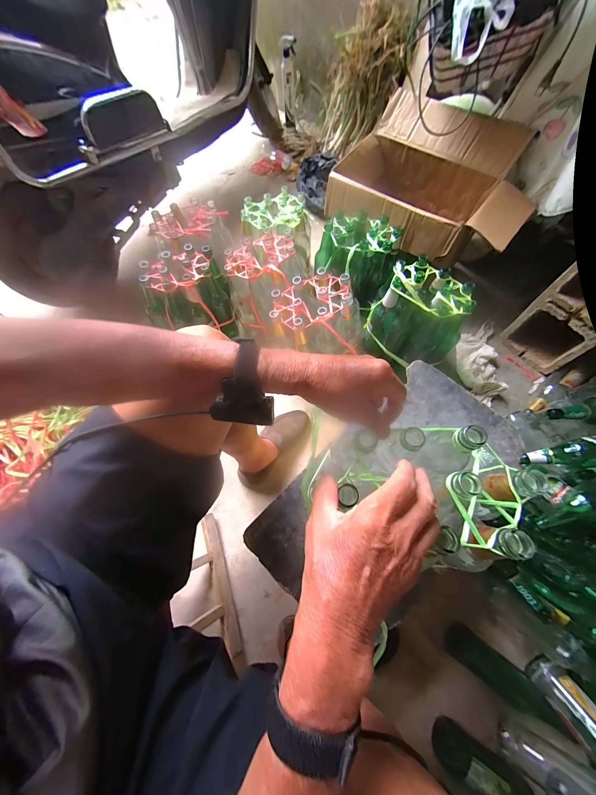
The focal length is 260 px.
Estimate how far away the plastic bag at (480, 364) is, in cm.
85.3
